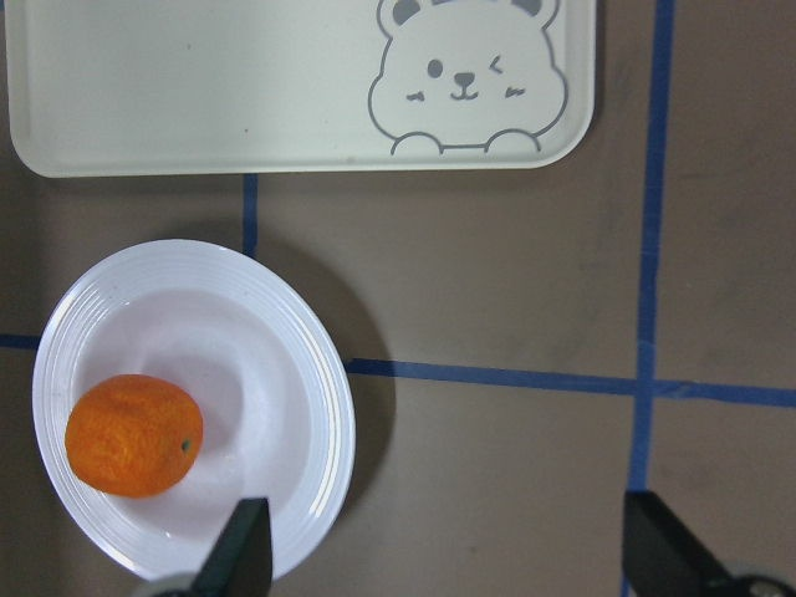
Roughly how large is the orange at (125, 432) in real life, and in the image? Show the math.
Real span ≈ 7.5 cm
Edge pixels: (71, 415), (195, 456)
Span in pixels = √((195 − 71)² + (456 − 415)²) = 131 px
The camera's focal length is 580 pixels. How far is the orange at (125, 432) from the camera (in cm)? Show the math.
Distance = focal length × real span ÷ span in pixels = 580 × 7.5 ÷ 131 = 33.2 cm
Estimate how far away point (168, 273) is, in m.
0.35
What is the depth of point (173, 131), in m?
0.38
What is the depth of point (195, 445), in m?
0.36
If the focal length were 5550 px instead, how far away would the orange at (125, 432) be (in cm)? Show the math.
Distance = focal length × real span ÷ span in pixels = 5550 × 7.5 ÷ 131 = 317.7 cm
